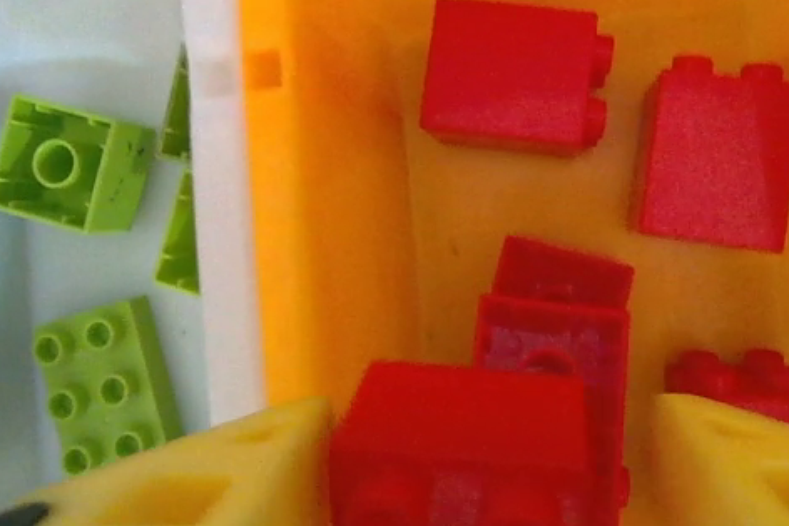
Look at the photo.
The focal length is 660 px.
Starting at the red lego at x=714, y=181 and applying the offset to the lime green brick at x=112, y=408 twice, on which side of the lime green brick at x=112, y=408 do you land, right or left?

left

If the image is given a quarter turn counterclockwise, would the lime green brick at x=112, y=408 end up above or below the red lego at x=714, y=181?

below

